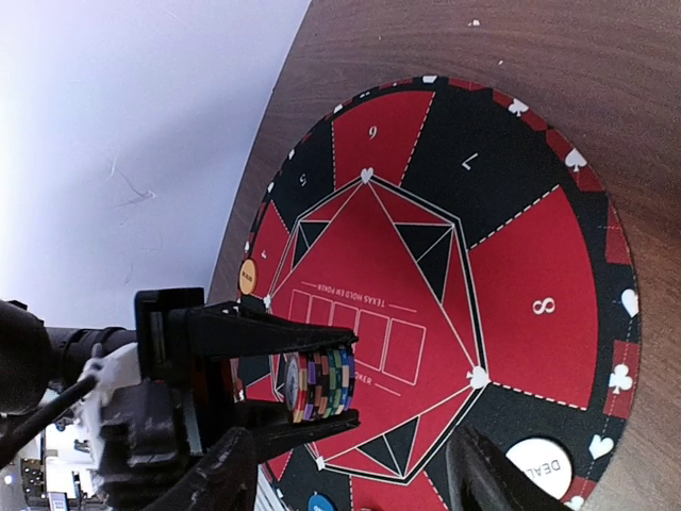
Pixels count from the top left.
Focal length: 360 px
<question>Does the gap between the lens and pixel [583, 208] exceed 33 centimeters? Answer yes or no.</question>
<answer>no</answer>
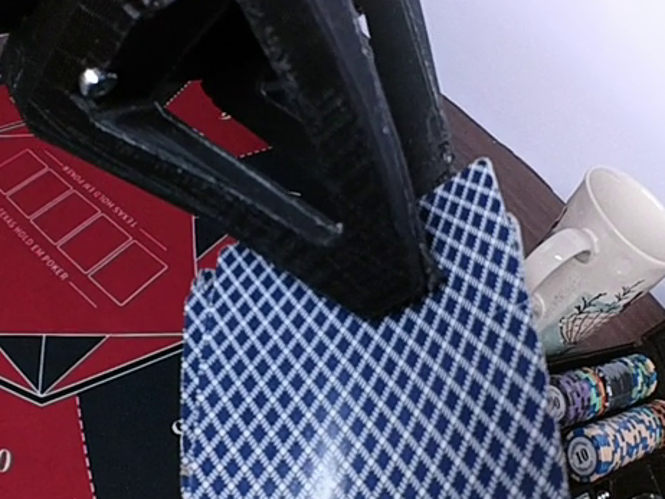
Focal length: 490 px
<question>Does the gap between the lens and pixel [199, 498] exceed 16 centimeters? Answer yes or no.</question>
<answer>no</answer>
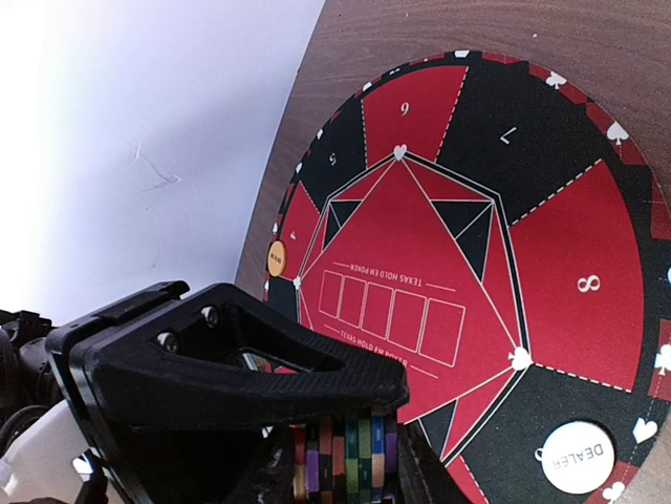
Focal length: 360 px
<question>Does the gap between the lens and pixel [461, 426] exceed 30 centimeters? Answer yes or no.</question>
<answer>no</answer>
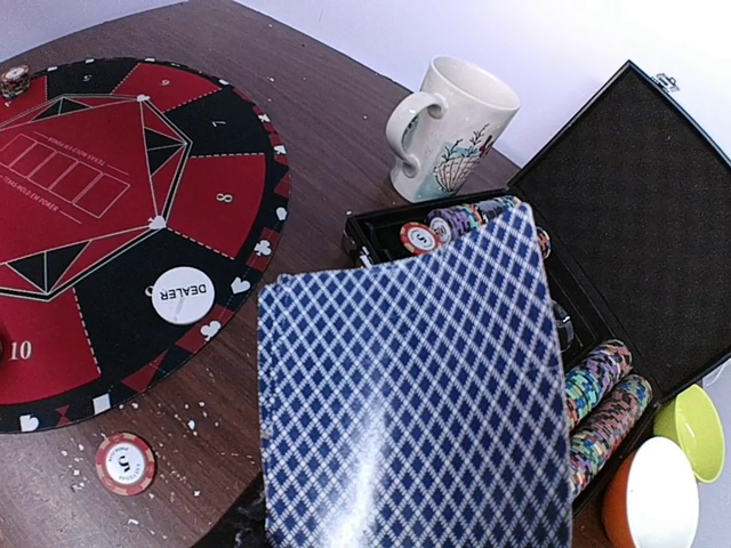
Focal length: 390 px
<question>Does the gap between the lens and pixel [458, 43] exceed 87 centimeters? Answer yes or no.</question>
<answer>no</answer>
